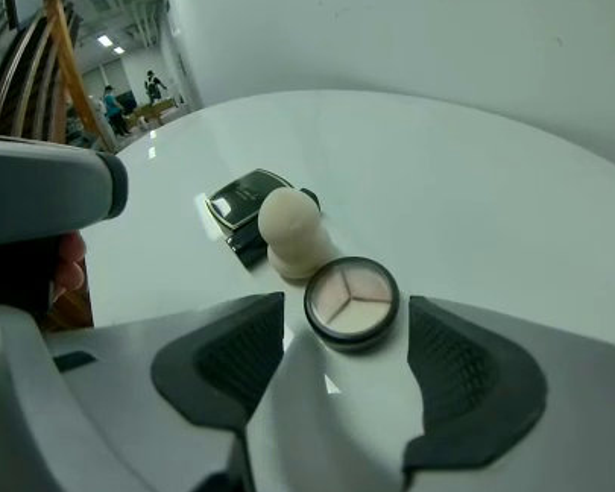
Question: Is pixel (149, 289) in front of the round palette seen at (353, 302), as seen from the camera? True or false?
Answer: false

Question: what is distance between the black square compact seen at (245, 198) and pixel (532, 148)
Measure in metres.
Answer: 0.33 metres

Question: What's the depth to the beige sponge seen at (293, 230)? Measure in metres.
Answer: 0.12 metres

Question: What's the camera's distance to the black square compact seen at (245, 198)? Measure in metres.
Answer: 0.19 metres

Question: I need to know if pixel (263, 78) is closer than 0.3 metres to the camera. True or false?
Answer: false

Question: Of pixel (438, 129) and pixel (296, 63), is the latter farther from the camera? True or false?
Answer: true

Question: Not the pixel distance, the real one: how far is the beige sponge seen at (293, 230) from pixel (149, 289)? Measure in metres.
Answer: 0.14 metres

Question: Less than 0.07 metres from the camera: is that where pixel (466, 217) is? True or false?
Answer: false

